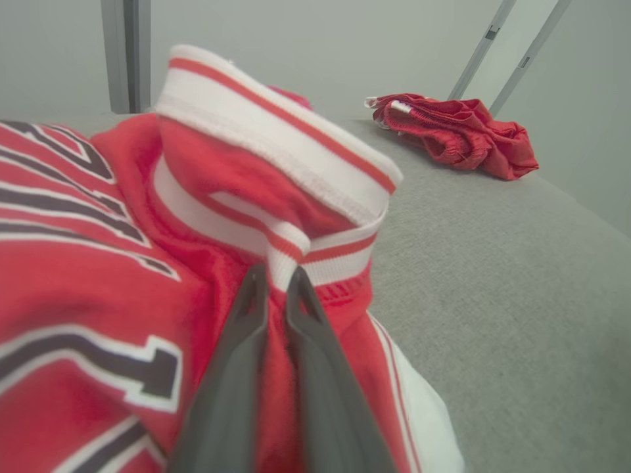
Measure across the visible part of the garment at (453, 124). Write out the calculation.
Real span: about 6.3 cm
Edges: (445, 163), (459, 101)
Span in the image = sqrt((459 - 445)^2 + (163 - 101)^2) = 64 px
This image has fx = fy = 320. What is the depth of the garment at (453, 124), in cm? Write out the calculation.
Depth = focal length * real span / span in the image = 320 * 6.3 / 64 = 31.5 cm
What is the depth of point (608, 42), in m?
0.708
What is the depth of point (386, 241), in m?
0.209
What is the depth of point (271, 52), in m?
0.620
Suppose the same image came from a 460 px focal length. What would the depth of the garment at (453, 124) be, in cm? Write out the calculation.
Depth = focal length * real span / span in the image = 460 * 6.3 / 64 = 45.3 cm
